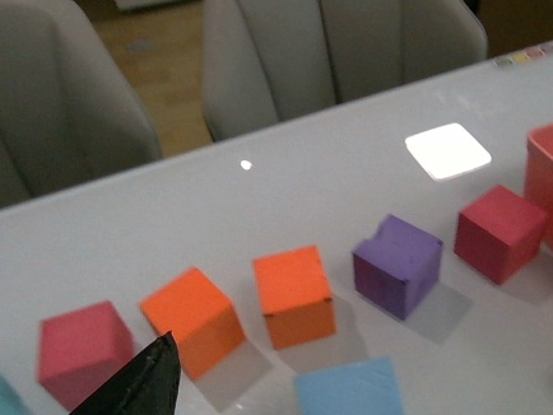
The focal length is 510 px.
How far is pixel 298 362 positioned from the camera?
0.444m

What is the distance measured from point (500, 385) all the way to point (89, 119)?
643mm

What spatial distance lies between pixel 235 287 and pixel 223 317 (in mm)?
90

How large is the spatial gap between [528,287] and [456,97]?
1.113 ft

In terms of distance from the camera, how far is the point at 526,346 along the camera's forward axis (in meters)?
0.420

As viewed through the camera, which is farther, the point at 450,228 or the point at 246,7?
the point at 246,7

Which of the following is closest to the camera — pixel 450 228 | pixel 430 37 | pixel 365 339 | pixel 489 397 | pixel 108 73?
pixel 489 397

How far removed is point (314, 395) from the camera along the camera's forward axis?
0.306m

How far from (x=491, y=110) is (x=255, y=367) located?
1.553 feet

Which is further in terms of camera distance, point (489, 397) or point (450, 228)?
point (450, 228)

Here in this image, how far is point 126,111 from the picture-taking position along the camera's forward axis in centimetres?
73.7

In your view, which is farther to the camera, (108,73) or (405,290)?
(108,73)

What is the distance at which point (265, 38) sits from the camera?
0.823 meters

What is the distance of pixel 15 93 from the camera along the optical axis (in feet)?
2.566

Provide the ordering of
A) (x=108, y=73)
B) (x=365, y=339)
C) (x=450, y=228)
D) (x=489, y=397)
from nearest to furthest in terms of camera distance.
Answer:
1. (x=489, y=397)
2. (x=365, y=339)
3. (x=450, y=228)
4. (x=108, y=73)

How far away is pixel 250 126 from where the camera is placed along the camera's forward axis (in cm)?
81.5

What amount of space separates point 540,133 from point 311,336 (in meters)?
0.292

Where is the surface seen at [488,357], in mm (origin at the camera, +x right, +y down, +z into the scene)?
(183, 129, 419)

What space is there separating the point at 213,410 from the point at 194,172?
12.67 inches

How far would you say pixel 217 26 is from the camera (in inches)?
30.87

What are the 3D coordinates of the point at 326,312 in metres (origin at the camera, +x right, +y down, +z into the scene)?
(0.043, 0.089, 0.426)

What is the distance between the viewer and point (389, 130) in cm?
66.9

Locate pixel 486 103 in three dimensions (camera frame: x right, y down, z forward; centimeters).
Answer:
(29.3, -14.5, 68.8)
